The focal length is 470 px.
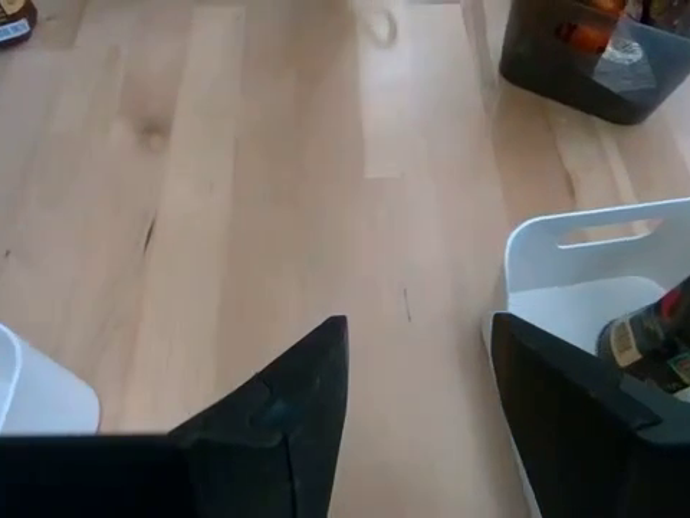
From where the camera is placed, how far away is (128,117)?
14.23 inches

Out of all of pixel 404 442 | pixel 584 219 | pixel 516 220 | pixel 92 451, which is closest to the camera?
pixel 92 451

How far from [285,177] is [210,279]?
0.088 metres

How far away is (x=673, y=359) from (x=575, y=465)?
17.8 centimetres

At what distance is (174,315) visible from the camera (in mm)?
288

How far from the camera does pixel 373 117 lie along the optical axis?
1.165 ft

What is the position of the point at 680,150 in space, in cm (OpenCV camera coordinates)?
(25.2, -8.2, 33.2)

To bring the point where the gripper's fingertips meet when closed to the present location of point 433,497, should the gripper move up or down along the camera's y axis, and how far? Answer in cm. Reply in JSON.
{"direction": "down", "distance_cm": 10.4}

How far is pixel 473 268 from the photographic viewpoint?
0.295 metres

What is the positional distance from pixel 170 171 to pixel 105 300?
0.326 ft

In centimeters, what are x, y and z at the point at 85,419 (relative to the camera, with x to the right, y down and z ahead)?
(-13.3, 8.3, 24.8)

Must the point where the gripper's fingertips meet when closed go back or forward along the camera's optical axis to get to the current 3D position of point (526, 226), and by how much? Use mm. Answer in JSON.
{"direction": "forward", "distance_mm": 106}

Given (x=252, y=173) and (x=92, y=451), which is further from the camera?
(x=252, y=173)

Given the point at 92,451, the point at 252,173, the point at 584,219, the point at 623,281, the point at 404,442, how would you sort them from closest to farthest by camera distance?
the point at 92,451
the point at 584,219
the point at 404,442
the point at 623,281
the point at 252,173

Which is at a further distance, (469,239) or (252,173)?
(252,173)

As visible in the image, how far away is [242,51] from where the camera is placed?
39.2 cm

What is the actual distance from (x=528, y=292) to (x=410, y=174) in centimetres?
11.5

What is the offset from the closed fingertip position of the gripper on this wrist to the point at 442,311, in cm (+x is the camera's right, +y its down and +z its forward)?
(4.2, 1.4, 17.5)

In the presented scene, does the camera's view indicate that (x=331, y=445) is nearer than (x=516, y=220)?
Yes

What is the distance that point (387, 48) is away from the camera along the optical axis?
0.390m

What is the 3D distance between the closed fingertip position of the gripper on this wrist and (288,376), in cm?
4.4

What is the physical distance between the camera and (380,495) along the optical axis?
0.239m

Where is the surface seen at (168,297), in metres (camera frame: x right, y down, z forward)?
(-0.107, 0.023, 0.293)

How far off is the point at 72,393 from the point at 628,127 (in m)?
0.404

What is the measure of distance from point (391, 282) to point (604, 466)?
231mm

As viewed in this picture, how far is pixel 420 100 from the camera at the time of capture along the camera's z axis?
362 millimetres

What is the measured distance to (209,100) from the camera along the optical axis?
36.7 cm
